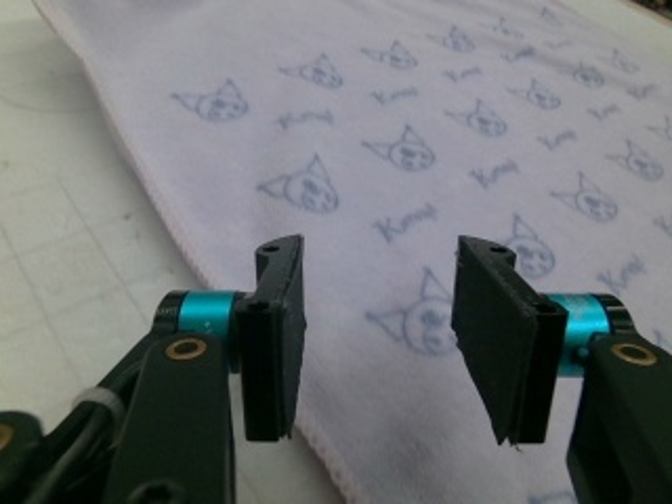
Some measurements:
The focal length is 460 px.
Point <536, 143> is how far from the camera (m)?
0.218 metres
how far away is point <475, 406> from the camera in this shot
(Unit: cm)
12.5 centimetres
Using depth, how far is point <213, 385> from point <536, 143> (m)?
0.205 metres
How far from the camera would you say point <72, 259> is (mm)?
128 millimetres
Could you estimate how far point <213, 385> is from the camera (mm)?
61 millimetres
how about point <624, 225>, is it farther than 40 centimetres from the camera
no
